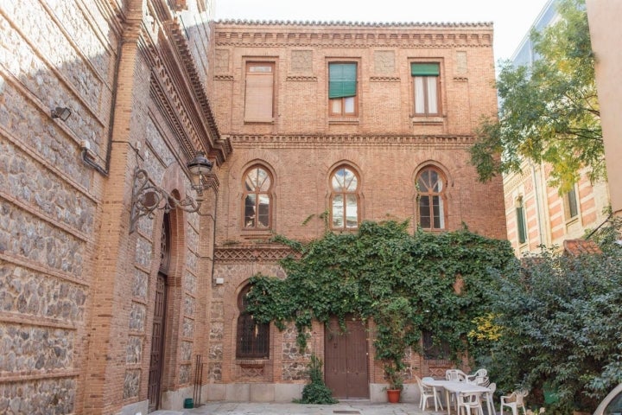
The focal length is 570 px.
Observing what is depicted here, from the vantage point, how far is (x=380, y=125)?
17578 millimetres

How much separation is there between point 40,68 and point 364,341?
39.1 feet

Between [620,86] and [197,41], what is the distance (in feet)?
33.5

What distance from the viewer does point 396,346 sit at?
1552cm

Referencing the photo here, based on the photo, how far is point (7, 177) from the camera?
5.68 m

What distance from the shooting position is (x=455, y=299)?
15680mm

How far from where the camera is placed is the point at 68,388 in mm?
7121

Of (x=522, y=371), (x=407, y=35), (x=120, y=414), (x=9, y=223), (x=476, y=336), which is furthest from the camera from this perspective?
(x=407, y=35)

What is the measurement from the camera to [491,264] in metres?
16.0

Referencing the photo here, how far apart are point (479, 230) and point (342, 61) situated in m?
6.81

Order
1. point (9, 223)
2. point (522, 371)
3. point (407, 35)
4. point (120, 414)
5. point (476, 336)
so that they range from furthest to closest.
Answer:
point (407, 35), point (476, 336), point (522, 371), point (120, 414), point (9, 223)

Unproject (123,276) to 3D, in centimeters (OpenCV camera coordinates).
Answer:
(-276, 101, 833)

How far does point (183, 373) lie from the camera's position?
13.5 metres

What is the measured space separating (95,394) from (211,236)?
863 centimetres

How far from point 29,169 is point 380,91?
13255 mm

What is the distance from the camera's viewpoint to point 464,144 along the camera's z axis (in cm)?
1741

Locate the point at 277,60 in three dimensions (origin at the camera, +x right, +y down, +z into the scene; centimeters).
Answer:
(-106, -471, 1814)

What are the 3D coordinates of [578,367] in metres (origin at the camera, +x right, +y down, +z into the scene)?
(3.90, 2.34, 8.28)

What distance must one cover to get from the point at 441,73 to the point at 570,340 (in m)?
11.7

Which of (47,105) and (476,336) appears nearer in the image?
(47,105)

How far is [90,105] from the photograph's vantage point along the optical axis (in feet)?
25.5

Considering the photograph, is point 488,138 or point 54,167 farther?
point 488,138

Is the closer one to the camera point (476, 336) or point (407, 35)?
point (476, 336)
